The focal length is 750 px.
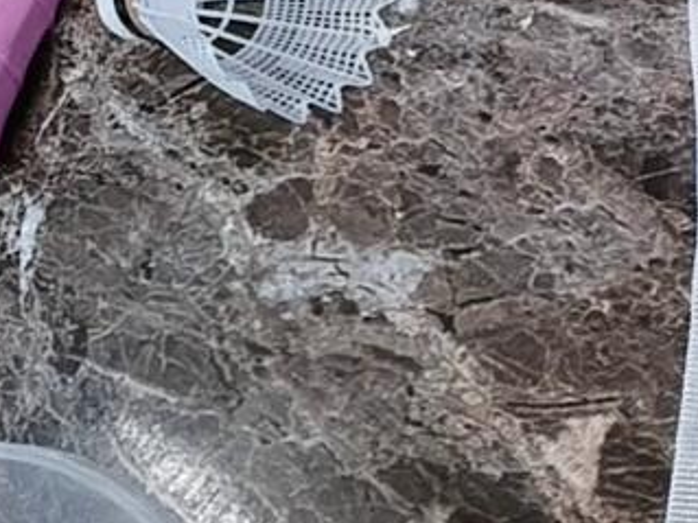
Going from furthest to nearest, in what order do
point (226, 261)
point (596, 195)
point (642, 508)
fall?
point (226, 261) > point (596, 195) > point (642, 508)

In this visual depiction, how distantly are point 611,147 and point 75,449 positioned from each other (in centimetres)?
14.2

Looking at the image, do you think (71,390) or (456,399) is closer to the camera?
(456,399)

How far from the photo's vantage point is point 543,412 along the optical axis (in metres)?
0.140

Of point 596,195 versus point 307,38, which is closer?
point 596,195

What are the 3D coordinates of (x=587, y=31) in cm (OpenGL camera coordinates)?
(5.6, 5.2, -16.1)

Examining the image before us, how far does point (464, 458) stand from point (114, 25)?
14.2 centimetres

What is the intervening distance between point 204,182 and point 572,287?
0.092 meters

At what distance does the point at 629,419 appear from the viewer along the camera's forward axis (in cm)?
13.4

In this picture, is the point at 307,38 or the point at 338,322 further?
the point at 307,38

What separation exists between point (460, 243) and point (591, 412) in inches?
1.73

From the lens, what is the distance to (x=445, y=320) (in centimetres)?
15.2

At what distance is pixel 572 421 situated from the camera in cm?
13.8

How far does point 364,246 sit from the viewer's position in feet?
0.536

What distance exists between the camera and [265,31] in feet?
0.621

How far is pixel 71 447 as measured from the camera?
0.172 metres

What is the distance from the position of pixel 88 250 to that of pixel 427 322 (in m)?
0.093

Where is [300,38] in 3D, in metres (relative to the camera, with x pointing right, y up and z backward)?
(-0.011, 0.057, -0.186)

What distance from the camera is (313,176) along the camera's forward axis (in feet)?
0.568

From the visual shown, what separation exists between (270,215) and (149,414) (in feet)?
0.178

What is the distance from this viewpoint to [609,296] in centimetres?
14.3

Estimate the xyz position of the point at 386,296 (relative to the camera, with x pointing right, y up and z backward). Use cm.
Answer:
(0.8, -0.7, -15.8)

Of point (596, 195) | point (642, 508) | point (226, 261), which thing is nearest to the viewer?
point (642, 508)
